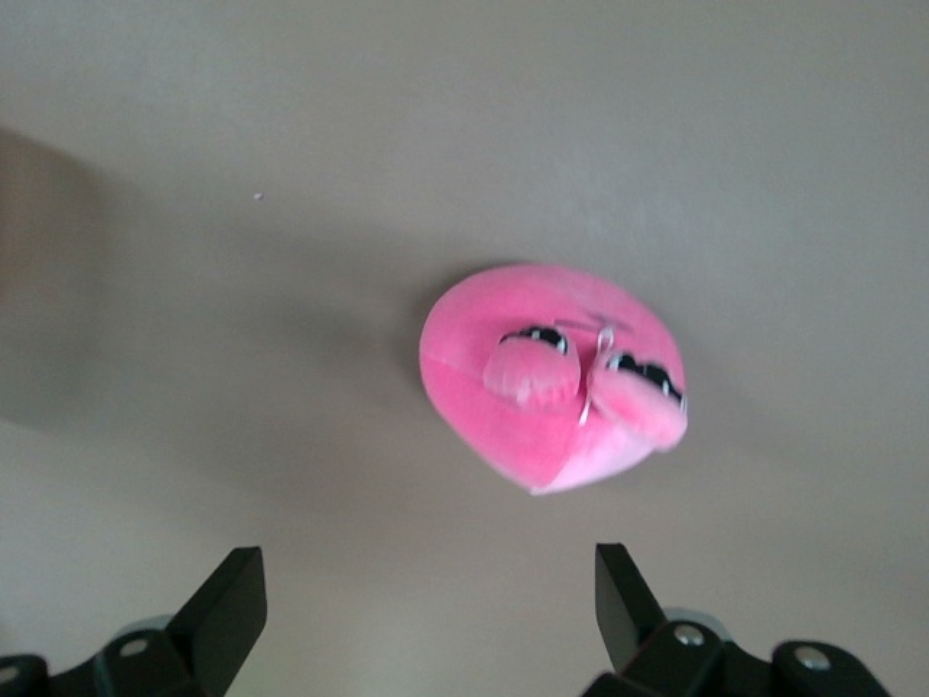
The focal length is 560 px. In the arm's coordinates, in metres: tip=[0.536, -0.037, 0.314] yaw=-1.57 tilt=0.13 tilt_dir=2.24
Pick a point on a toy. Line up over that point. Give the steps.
Toy: at (549, 369)
Going straight down, the gripper lands at: (477, 389)
Offset right in the picture ≈ 0.041 m
Offset up in the picture ≈ 0.025 m
Picture right, in the arm's axes = (cos(yaw), sin(yaw)) = (cos(-1.57), sin(-1.57)) = (0.001, -1.000)
Picture up, in the arm's axes = (-sin(yaw), cos(yaw)) = (1.000, 0.001)
Move = offset right × picture right + offset up × picture up = 0.041 × (0.001, -1.000) + 0.025 × (1.000, 0.001) = (0.025, -0.041) m
Target = tip + move = (0.536, -0.037) + (0.025, -0.041) = (0.561, -0.078) m
Length of the move = √(0.025² + (-0.041)²) = 0.048 m
Lined up already (within 0.02 m)? 0.048 ≥ 0.02, so no
